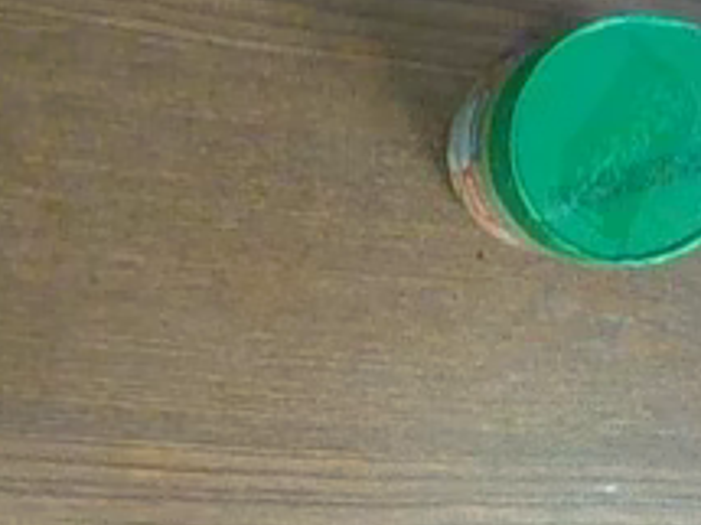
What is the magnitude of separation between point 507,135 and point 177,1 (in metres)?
0.132

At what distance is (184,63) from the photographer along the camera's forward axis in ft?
1.175

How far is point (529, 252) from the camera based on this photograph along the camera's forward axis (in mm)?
374

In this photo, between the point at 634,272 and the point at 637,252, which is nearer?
the point at 637,252

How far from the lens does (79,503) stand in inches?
14.29

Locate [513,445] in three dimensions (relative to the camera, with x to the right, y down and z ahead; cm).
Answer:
(5.6, 6.4, 37.8)

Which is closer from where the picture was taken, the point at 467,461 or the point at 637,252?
the point at 637,252

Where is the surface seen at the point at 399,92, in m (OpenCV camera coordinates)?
(0.015, -0.057, 0.366)

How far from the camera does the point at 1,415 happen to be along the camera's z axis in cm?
35.8

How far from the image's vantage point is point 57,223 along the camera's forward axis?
357mm

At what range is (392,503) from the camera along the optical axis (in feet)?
1.229

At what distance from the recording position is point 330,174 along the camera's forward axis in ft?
1.199

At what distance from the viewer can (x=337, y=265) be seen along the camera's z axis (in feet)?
1.206

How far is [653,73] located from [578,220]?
0.042 meters

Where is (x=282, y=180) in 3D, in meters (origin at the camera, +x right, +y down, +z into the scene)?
(-0.024, -0.028, 0.364)

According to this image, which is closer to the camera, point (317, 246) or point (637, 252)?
point (637, 252)

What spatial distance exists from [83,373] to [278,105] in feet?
0.375

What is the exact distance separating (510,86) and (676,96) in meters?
0.042

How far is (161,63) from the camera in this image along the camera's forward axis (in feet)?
1.172

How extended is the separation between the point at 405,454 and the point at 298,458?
1.48 inches

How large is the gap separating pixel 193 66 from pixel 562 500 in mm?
198
